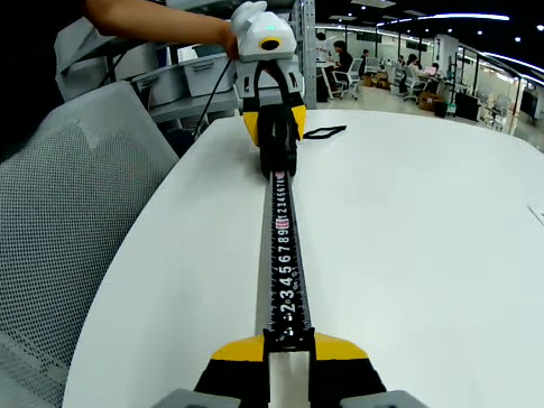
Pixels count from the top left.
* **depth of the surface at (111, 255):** 25.3 cm
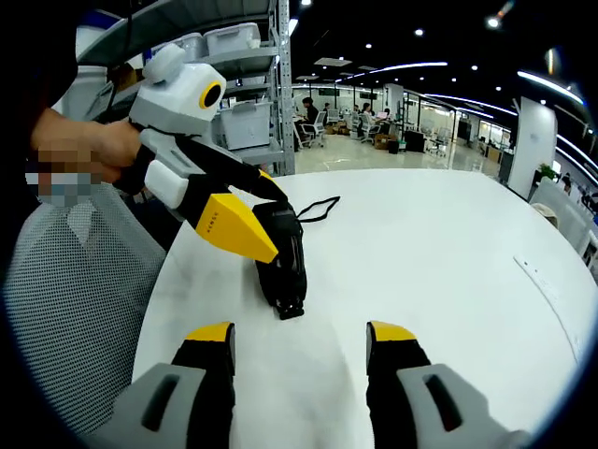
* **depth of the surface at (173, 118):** 10.5 cm
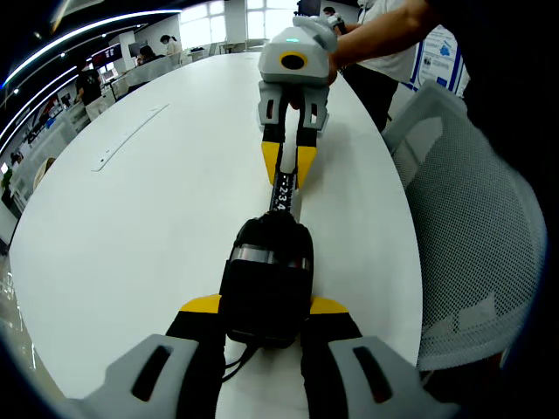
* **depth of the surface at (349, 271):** 16.6 cm
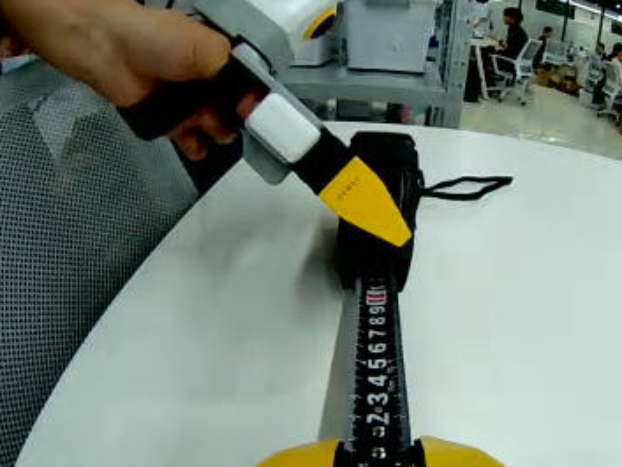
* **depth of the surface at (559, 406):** 14.6 cm
